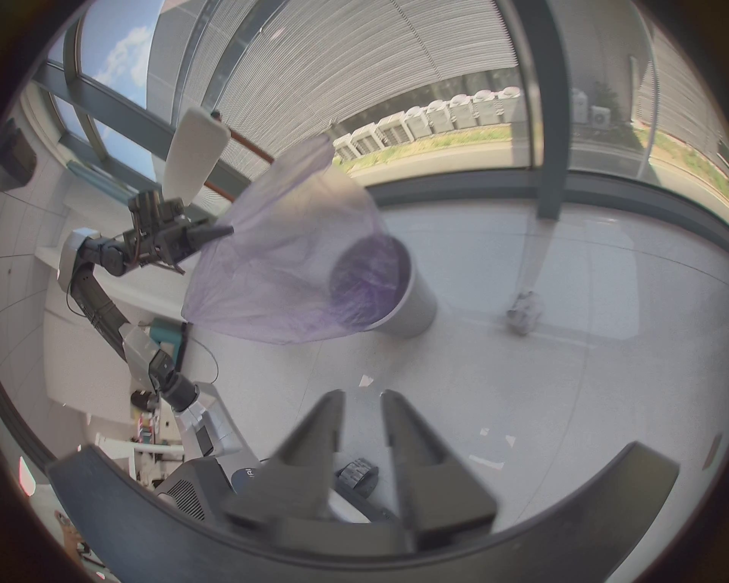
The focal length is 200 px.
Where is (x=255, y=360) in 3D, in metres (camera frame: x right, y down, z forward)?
(-0.613, 0.387, 1.010)

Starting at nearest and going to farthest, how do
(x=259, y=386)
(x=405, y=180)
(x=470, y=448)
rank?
(x=470, y=448) < (x=405, y=180) < (x=259, y=386)

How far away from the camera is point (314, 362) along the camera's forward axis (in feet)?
2.44

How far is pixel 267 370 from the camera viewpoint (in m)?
0.91

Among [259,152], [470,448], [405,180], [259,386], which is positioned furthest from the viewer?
[259,386]

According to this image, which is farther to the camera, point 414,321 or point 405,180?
point 405,180

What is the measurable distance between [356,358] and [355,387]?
0.10 m

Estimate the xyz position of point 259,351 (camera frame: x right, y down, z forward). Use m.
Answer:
(-0.585, 0.331, 1.013)

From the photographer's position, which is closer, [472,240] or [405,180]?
[472,240]

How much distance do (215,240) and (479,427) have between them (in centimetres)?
64.7

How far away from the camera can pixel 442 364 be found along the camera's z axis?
47.7 centimetres

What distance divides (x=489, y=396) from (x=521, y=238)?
0.43 meters

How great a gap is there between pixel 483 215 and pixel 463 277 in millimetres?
221

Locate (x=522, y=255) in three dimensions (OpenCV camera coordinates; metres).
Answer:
(0.431, -0.100, 0.436)

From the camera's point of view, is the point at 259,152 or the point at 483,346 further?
the point at 259,152

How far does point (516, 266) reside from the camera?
0.44 m

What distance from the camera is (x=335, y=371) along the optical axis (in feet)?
2.20

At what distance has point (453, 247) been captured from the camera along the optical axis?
1.865 feet

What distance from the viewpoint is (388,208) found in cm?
78.8

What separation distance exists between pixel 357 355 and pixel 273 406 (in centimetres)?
54.9

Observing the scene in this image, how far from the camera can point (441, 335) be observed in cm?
50.6

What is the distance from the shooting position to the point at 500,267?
18.31 inches

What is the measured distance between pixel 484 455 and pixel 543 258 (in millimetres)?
511
